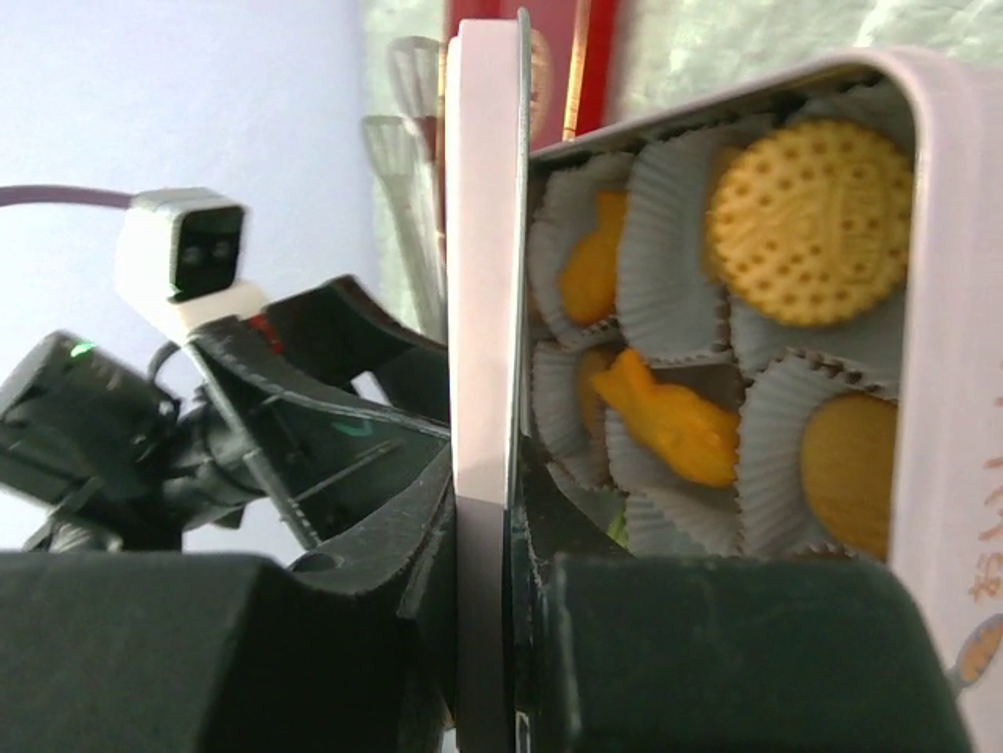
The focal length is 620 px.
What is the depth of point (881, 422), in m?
0.138
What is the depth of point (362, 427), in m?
0.239
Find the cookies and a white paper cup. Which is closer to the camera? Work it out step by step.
Cookies: pixel (807, 220), depth ≈ 14.8 cm
White paper cup: pixel (674, 236), depth ≈ 19.5 cm
Depths: 14.8 < 19.5
Closer to the camera: cookies
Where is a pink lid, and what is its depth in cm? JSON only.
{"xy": [480, 314], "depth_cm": 9.5}
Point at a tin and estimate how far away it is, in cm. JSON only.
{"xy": [941, 314], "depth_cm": 9.4}
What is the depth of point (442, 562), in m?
0.078
